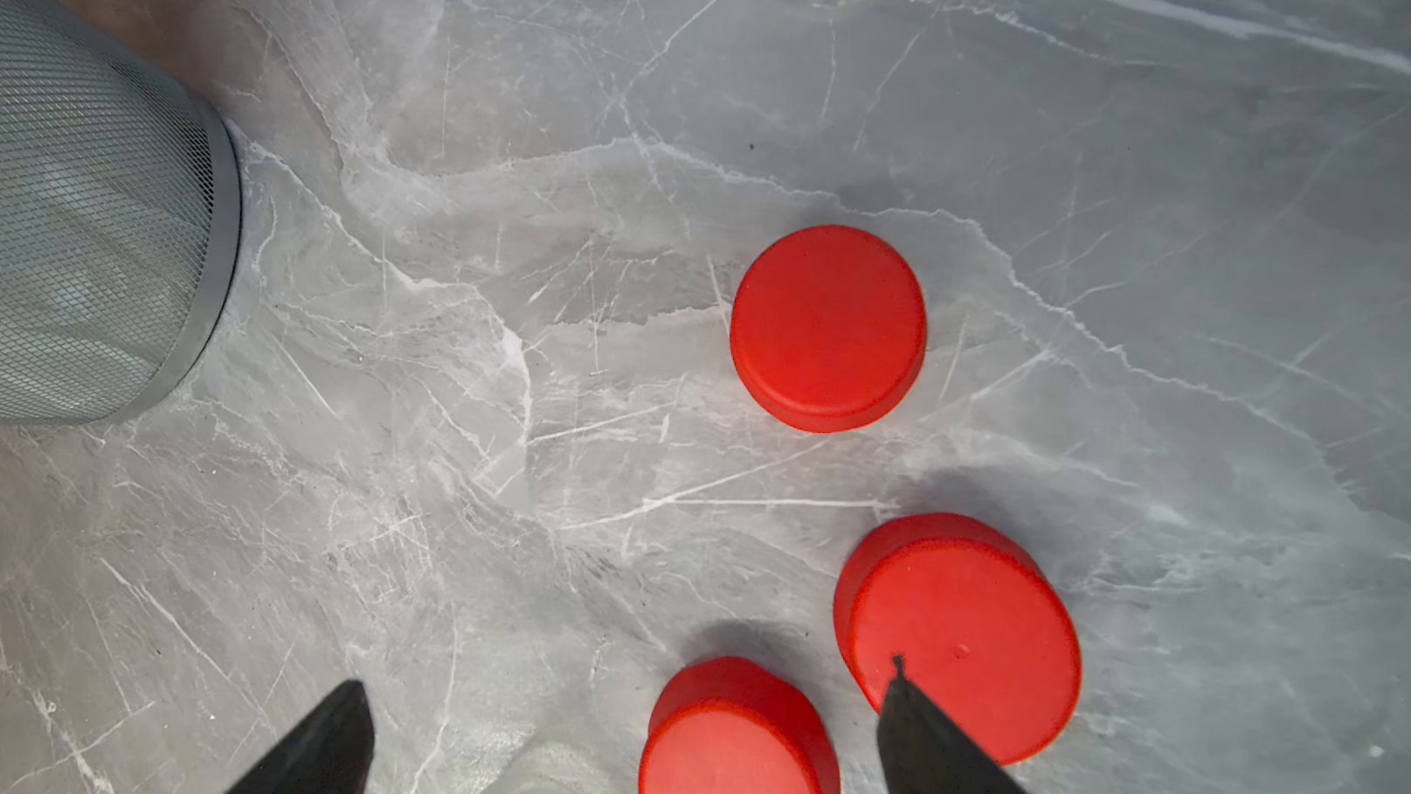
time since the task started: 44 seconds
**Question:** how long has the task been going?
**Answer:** it's been going for 44 seconds.

**Question:** Would you say the red lids at column 827, row 327 is wider than 3.9 inches? Return a boolean.
**Answer:** false

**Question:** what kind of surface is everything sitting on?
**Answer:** it's a grey marble-look surface with white veins running through it.

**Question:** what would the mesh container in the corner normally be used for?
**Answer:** it's normally used for holding things, like trash or small items.

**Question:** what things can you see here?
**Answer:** three round red lid-like objects, a metal mesh container, part of something clear, and dark gripper tips

